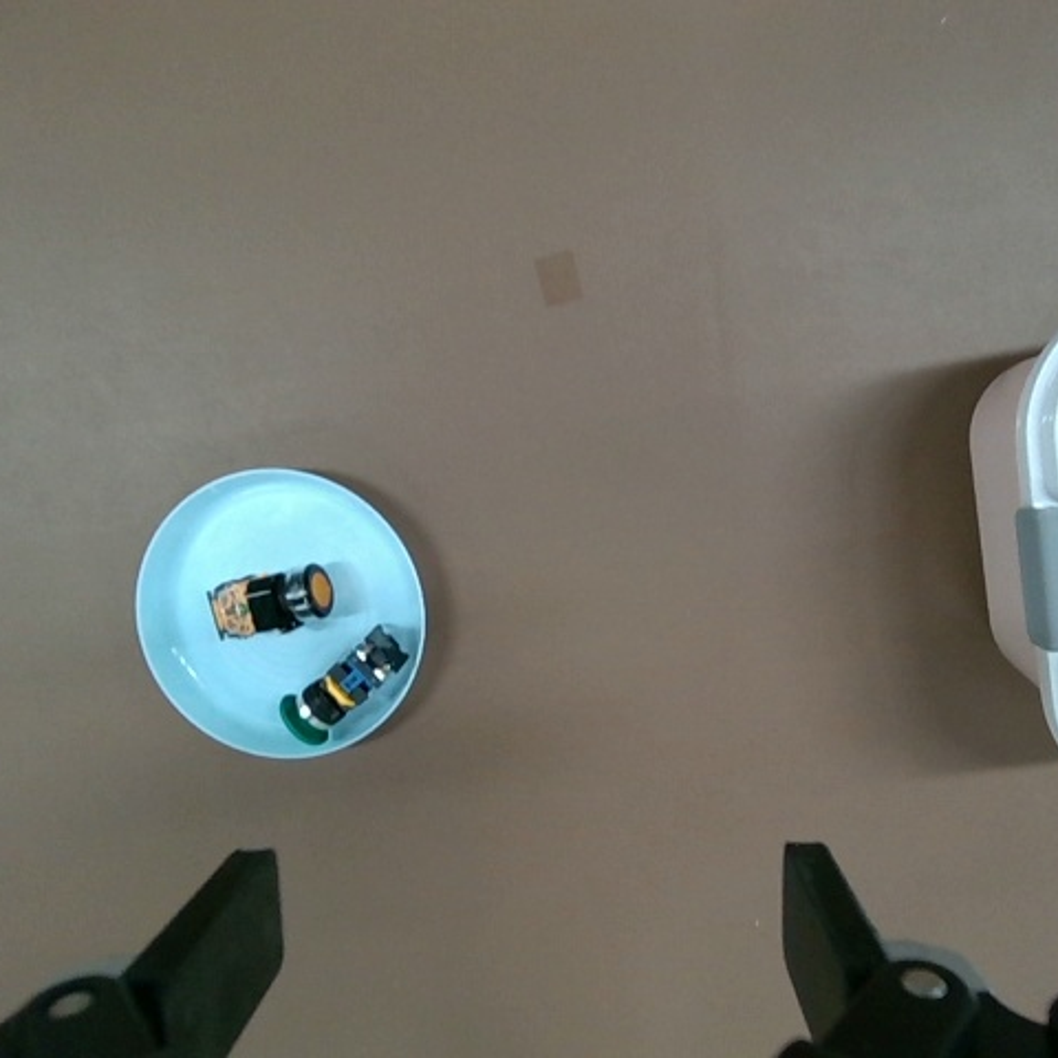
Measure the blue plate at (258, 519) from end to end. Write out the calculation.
Actual size ≈ 18.3 cm
Endpoints: (279, 470), (279, 757)
Size in the image = 757 − 470 = 287 px
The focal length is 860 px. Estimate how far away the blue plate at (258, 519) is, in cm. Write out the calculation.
Depth = focal length × actual size / size in the image = 860 × 18.3 / 287 = 54.8 cm
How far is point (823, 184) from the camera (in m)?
0.502
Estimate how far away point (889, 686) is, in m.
0.538
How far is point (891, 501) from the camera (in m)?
0.524
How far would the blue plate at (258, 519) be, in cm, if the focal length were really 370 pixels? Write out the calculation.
Depth = focal length × actual size / size in the image = 370 × 18.3 / 287 = 23.6 cm
